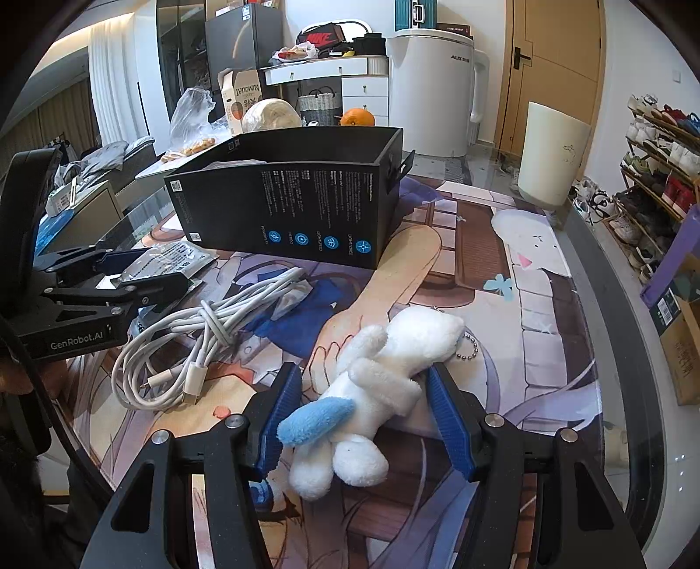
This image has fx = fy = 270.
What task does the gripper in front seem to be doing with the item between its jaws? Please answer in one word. Grasping
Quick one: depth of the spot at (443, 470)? 0.097 metres
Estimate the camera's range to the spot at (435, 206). 0.246 metres
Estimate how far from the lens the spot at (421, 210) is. 0.240 metres
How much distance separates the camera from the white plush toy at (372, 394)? 0.100 metres
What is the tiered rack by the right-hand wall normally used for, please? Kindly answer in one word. Storage
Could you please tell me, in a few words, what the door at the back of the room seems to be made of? Light brown wood
